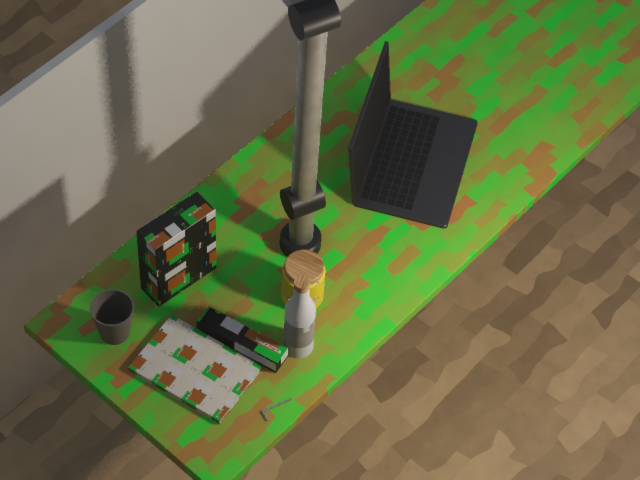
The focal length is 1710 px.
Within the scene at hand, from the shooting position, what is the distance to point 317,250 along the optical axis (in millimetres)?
3534

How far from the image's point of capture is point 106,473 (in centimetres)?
392.1

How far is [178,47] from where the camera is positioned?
3601mm

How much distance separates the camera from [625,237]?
171.81 inches

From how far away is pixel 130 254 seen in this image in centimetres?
353.0

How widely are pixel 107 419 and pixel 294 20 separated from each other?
137.9 cm

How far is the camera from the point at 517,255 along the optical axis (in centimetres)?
431.8

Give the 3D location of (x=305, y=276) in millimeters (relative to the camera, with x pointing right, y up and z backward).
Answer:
(-27, -69, -3238)

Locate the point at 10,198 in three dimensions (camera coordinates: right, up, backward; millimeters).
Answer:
(-624, 84, -3447)

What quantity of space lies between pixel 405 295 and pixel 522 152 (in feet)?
1.519

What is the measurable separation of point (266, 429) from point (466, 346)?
0.971 m

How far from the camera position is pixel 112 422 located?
13.116ft

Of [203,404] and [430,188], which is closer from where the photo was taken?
[203,404]

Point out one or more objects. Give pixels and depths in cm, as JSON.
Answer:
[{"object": "laptop", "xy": [407, 155], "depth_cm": 369.2}, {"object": "cup", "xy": [112, 315], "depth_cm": 342.2}]

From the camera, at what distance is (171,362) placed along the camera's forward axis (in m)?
3.371

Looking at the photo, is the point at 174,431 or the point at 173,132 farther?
the point at 173,132

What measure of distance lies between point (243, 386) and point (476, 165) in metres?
0.751

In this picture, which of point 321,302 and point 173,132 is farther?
point 173,132
